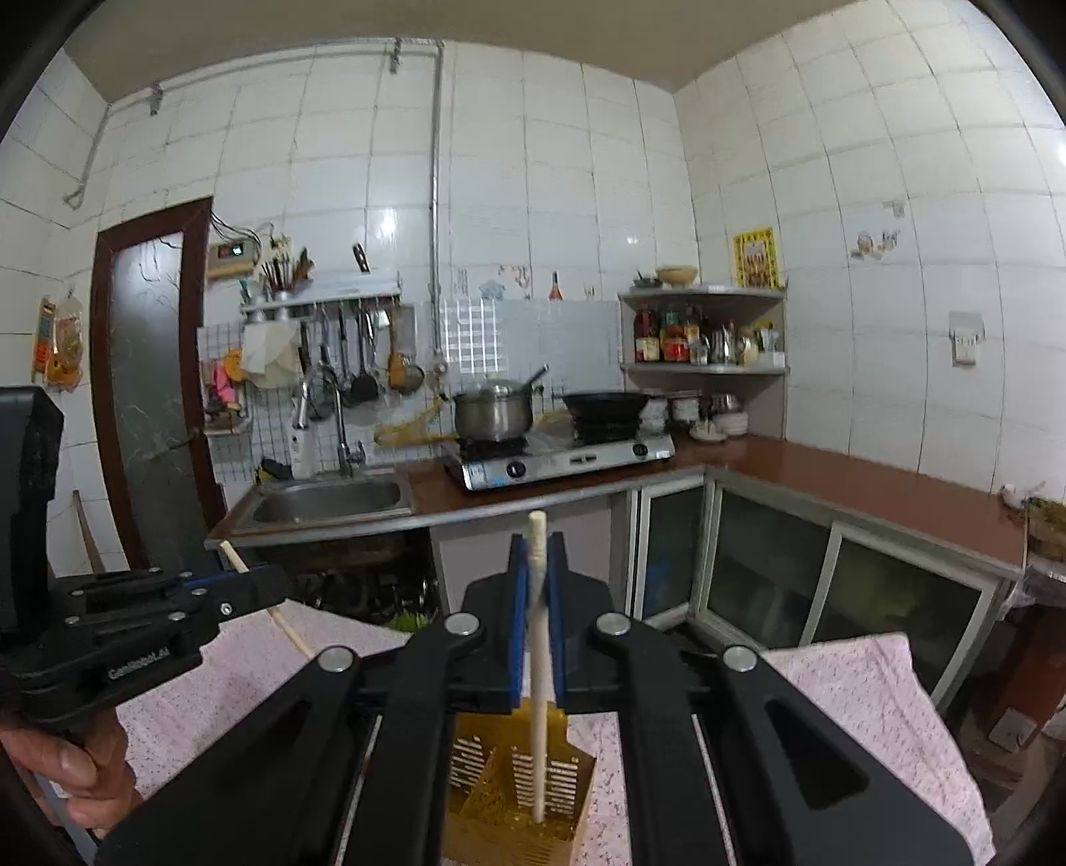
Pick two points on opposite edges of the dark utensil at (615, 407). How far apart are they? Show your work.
True size ≈ 26.2 cm
Edge pixels: (567, 407), (643, 407)
Size in pixels = 643 - 567 = 76 px
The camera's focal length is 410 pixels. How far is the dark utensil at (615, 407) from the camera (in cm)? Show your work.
Distance from the camera = focal length * true size / size in pixels = 410 * 26.2 / 76 = 141.3 cm
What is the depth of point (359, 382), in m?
1.264
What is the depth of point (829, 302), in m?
1.256
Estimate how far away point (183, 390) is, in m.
1.131
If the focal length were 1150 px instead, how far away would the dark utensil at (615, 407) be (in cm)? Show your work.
Distance from the camera = focal length * true size / size in pixels = 1150 * 26.2 / 76 = 396.4 cm
